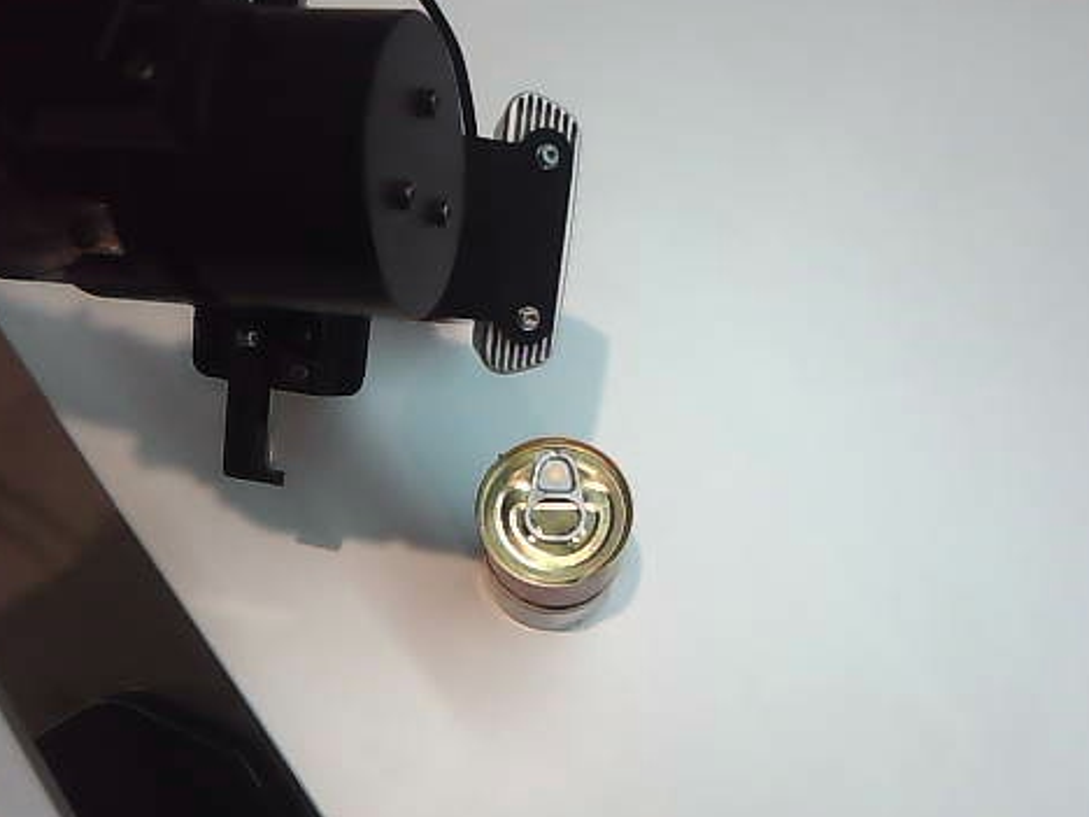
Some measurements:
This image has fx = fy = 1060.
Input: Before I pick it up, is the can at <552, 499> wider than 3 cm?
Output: yes
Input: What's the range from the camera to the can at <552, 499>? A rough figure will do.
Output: 14 in
